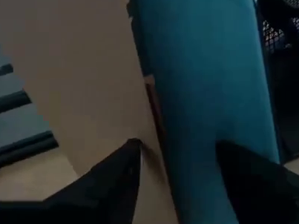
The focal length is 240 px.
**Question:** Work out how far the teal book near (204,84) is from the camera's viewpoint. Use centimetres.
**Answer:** 9.1 centimetres

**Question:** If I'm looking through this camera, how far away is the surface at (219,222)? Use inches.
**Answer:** 4.3 inches

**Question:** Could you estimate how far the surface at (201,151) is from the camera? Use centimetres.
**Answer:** 9.9 centimetres

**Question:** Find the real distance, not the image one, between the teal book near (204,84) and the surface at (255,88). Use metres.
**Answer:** 0.022 metres

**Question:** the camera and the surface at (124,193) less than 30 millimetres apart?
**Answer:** nope

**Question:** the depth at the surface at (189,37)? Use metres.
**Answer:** 0.086 metres

